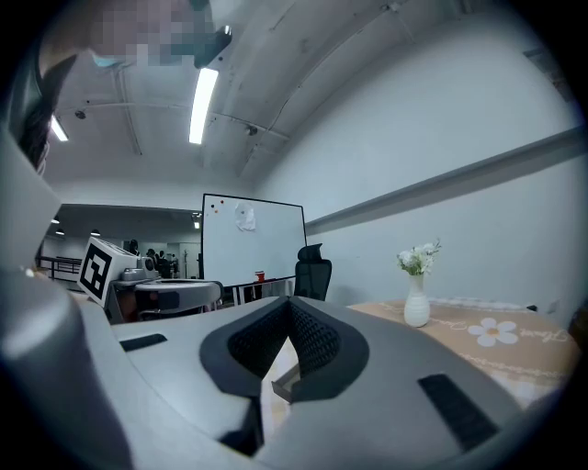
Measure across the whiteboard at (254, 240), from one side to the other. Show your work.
Real size ≈ 84.4 cm
Edges: (254, 200), (254, 281)
Size in pixels = 281 - 200 = 81 px
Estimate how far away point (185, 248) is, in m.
4.654
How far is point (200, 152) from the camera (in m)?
2.484
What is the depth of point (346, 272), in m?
1.448
